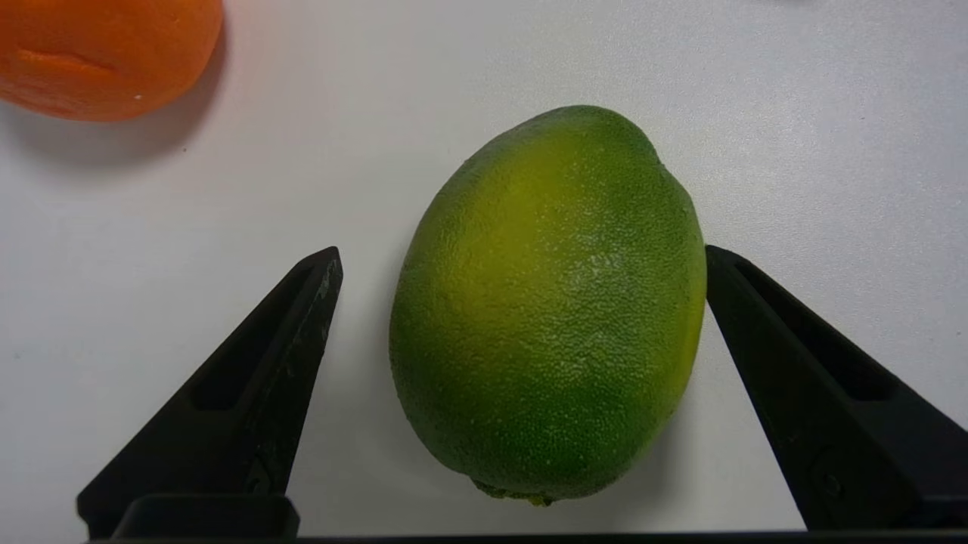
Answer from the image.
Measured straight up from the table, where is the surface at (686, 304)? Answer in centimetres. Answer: 5.6
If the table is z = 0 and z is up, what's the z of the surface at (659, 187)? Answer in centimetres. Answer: 5.6
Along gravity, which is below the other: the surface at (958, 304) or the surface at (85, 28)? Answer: surface at (958, 304)
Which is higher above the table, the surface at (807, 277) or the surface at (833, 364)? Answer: surface at (833, 364)
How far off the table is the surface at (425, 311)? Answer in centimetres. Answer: 5.9
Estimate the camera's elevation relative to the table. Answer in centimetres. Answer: 14.5
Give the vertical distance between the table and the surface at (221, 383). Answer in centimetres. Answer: 7.1
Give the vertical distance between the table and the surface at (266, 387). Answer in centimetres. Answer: 7.1
